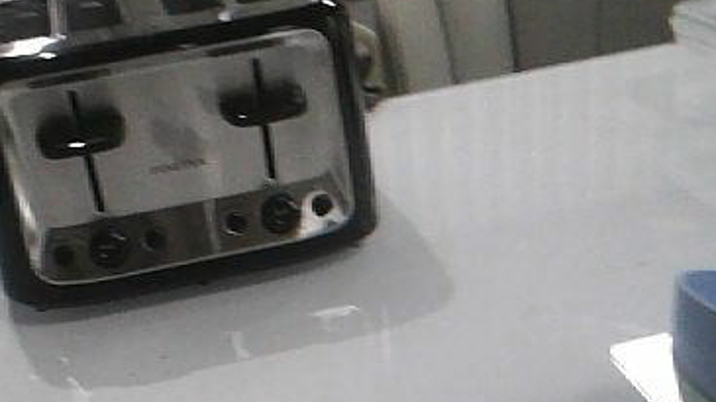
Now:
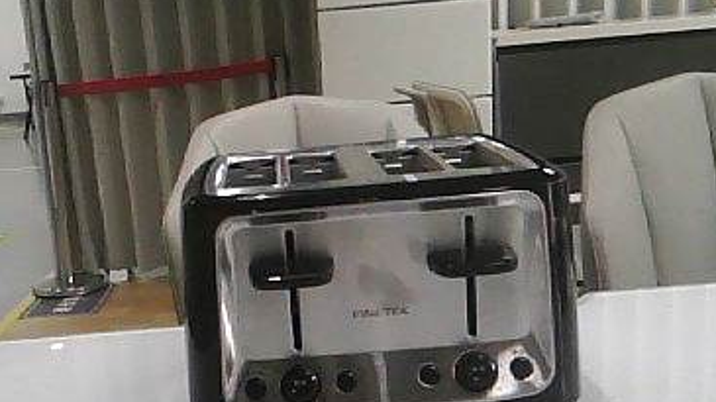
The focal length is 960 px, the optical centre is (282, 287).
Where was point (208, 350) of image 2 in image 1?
[5, 220]
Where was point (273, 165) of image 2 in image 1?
[46, 3]
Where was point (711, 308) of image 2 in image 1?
[495, 105]
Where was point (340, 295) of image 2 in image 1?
[136, 153]
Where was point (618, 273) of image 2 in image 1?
[414, 61]
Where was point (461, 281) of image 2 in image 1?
[255, 128]
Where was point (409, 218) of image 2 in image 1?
[195, 67]
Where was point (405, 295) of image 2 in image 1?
[201, 146]
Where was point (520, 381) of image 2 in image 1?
[322, 218]
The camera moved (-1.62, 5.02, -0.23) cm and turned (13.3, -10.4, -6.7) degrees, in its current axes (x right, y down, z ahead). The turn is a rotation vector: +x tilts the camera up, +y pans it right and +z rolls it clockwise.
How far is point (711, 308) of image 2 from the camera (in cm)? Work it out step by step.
Same point in image 1: (495, 105)
Lens distortion: small
Without the rotation = (495, 105) rotated by (-13.3, 10.4, 6.7) degrees = (691, 364)
Parallax in y = 364 - 308 = 56 px
Pixels from centre = 364 - 287 = 77 px
Depth = (focal length * move down - pixels from centre * move ahead) / parallax = (960 * 5.02 - 77 * (-0.23)) / 56 = (4819.2 - (-17.71)) / 56 = 4836.91 / 56 = 86.4 cm
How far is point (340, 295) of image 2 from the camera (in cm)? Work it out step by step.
Same point in image 1: (136, 153)
Lens distortion: small
Without the rotation = (136, 153) rotated by (-13.3, 10.4, 6.7) degrees = (315, 372)
Parallax in y = 372 - 295 = 77 px
Pixels from centre = 372 - 287 = 85 px
Depth = (focal length * move down - pixels from centre * move ahead) / parallax = (960 * 5.02 - 85 * (-0.23)) / 77 = (4819.2 - (-19.55)) / 77 = 4838.75 / 77 = 62.8 cm
